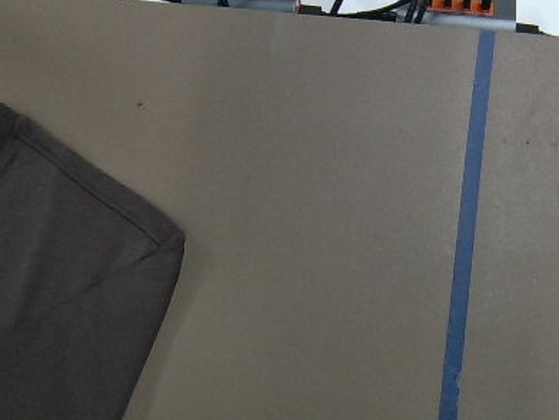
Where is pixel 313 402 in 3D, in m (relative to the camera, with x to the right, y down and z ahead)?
(0.019, 0.106, 0.358)

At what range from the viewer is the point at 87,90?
0.450 meters

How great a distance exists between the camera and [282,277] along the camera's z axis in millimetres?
386

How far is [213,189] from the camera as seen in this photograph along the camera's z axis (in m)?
0.413

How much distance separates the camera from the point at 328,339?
1.213 feet

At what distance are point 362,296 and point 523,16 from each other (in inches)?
12.29

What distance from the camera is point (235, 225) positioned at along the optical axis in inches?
15.85

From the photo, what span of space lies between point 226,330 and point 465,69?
0.221m

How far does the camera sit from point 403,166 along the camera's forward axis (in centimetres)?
40.0

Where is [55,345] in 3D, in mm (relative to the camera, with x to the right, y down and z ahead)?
(-128, 78, 391)

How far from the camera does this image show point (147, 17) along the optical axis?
463 millimetres

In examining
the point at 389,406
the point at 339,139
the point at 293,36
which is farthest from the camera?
the point at 293,36

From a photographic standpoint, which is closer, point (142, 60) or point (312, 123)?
point (312, 123)

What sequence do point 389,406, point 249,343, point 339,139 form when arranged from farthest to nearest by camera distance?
point 339,139 > point 249,343 > point 389,406

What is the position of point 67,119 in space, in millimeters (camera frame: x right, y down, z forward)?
(-135, -58, 444)

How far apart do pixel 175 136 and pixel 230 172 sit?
45 mm

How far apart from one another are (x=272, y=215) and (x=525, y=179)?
0.504ft

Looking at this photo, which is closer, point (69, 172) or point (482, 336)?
point (482, 336)

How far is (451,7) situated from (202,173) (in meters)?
0.251

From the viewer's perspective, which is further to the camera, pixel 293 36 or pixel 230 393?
pixel 293 36

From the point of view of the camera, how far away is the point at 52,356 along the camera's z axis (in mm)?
388

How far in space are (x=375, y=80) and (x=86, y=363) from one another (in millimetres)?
244

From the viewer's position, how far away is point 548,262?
0.367 m
